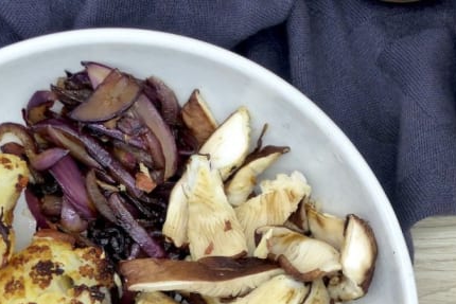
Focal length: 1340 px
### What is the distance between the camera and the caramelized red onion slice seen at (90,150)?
47.1 centimetres

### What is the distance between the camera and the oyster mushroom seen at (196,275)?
44.9 centimetres

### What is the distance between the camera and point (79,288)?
45.1 centimetres

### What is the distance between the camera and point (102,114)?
46.3 centimetres

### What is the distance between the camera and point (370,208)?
46.6 centimetres

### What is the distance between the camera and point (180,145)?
48.0 centimetres

